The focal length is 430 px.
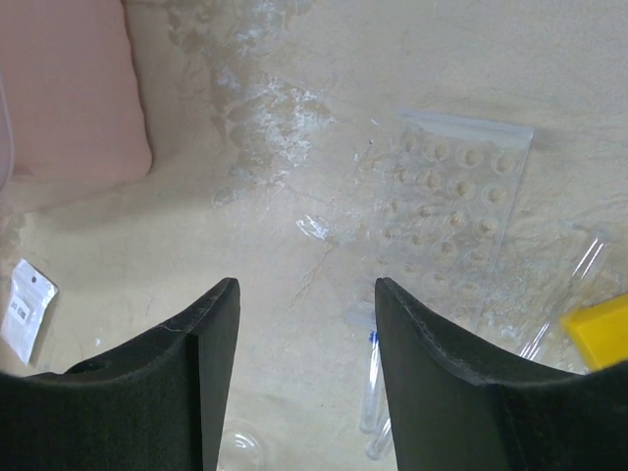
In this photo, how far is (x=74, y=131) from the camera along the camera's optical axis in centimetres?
27.3

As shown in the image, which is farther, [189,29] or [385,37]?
[189,29]

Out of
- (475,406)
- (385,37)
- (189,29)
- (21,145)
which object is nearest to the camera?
(475,406)

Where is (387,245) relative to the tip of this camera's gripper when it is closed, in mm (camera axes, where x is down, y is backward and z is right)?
(-11, -138, 52)

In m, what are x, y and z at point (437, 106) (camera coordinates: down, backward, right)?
(-0.081, -0.270, 0.078)

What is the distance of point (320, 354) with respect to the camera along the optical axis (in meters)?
0.311

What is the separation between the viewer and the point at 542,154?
25.1 centimetres

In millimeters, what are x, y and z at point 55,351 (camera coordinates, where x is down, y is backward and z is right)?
(115, -414, -255)

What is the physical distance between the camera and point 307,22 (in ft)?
0.974

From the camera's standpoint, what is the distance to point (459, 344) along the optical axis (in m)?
0.087

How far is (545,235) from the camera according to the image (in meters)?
0.253

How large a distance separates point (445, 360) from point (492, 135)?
0.217 meters

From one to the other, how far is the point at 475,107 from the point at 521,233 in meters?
0.082

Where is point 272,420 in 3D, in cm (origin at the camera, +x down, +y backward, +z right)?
(14.5, -33.0, -3.3)

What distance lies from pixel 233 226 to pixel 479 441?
0.285 m

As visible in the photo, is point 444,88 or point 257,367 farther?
point 257,367

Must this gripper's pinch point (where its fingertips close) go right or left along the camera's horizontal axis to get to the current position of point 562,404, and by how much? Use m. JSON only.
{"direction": "right", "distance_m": 0.029}

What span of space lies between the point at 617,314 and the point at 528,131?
113 millimetres

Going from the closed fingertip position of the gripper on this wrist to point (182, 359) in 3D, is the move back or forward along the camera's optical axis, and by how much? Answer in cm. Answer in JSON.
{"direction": "back", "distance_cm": 6.6}

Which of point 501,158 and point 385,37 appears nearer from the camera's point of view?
point 501,158

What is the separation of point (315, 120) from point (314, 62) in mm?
40

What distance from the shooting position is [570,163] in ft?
0.807

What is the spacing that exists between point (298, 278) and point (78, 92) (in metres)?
0.196

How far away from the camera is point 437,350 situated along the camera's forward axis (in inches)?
3.29

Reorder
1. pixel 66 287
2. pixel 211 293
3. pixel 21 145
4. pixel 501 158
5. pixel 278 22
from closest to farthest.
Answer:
pixel 211 293 < pixel 21 145 < pixel 501 158 < pixel 278 22 < pixel 66 287

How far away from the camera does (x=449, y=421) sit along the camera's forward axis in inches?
2.73

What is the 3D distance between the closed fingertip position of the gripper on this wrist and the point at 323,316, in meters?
0.164
